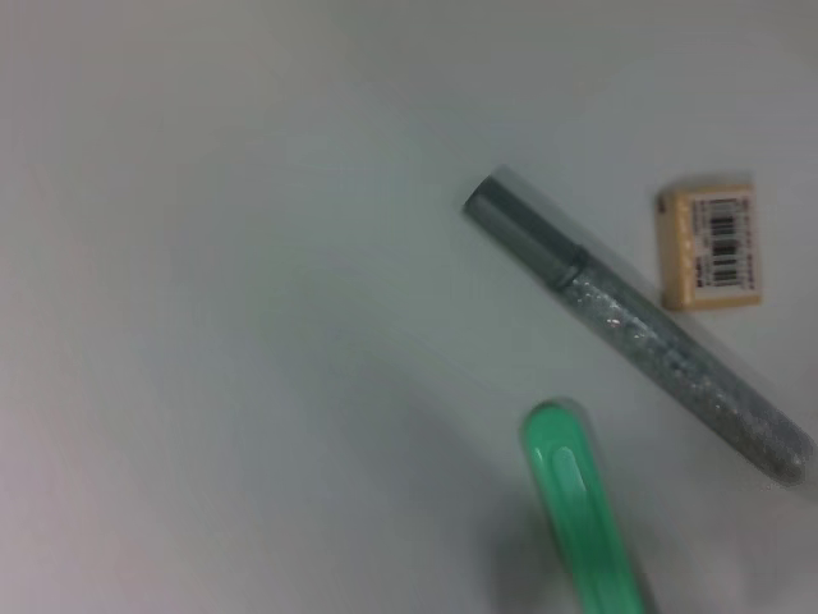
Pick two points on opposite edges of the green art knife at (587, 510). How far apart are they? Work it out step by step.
Physical size ≈ 1.5 cm
Opposite edges: (552, 523), (607, 503)
Size in the image = √((607 - 552)² + (523 - 503)²) = 59 px
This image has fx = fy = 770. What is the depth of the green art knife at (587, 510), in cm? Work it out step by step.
Depth = focal length · physical size / size in the image = 770 · 1.5 / 59 = 19.6 cm
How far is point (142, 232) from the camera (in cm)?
19.2
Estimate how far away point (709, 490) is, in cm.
21.2
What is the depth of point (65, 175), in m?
0.190
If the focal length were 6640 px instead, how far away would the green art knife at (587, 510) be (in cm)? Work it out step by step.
Depth = focal length · physical size / size in the image = 6640 · 1.5 / 59 = 168.8 cm
